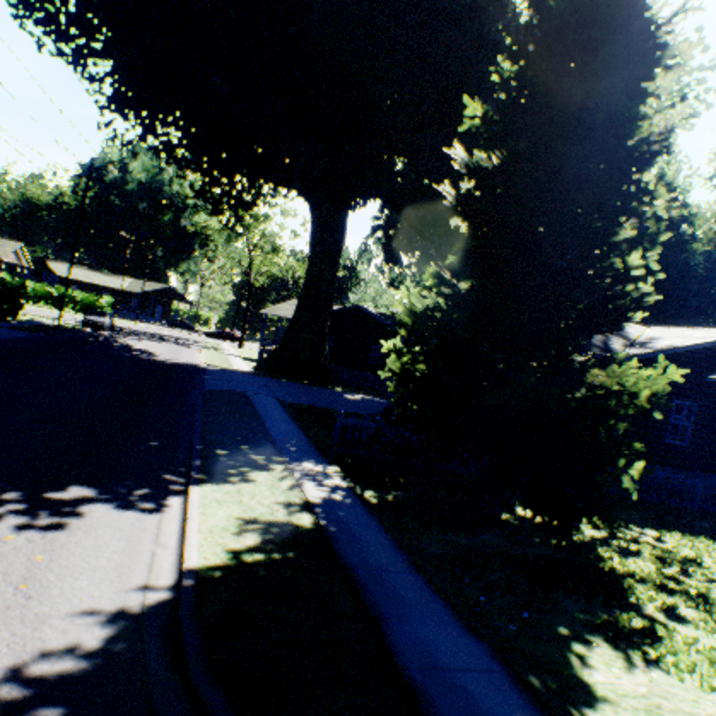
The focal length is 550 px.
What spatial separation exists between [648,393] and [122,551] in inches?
361

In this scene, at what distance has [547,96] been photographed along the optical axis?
1002 cm

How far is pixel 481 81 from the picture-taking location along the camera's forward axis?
27185mm

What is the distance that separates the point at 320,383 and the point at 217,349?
1788cm

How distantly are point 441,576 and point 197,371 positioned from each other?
76.8 feet

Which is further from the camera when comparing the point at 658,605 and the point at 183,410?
the point at 183,410

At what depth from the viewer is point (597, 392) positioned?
10505 millimetres

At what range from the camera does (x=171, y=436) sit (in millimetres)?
13356

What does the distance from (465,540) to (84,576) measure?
6.49m

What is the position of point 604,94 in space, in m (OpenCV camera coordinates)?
(4.43, -4.74, 9.79)

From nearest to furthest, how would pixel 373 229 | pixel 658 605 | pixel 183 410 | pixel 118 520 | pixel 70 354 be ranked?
1. pixel 118 520
2. pixel 658 605
3. pixel 183 410
4. pixel 70 354
5. pixel 373 229

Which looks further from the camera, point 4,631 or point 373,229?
point 373,229

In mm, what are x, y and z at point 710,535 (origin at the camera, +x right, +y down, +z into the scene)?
(9405, 4746, 14749)

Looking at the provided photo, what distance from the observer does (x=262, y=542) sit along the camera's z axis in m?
7.68

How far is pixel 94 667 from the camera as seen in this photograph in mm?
4566

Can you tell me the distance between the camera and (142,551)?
6.90 meters

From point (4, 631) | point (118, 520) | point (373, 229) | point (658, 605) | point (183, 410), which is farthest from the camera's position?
point (373, 229)

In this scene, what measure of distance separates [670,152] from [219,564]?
11459mm

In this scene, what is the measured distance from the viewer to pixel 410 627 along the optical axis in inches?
243

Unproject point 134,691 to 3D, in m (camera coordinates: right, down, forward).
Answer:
(-1.77, 2.64, 4.37)

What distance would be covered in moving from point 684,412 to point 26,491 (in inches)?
1187

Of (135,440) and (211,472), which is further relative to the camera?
(135,440)

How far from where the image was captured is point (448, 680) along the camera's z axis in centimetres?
528
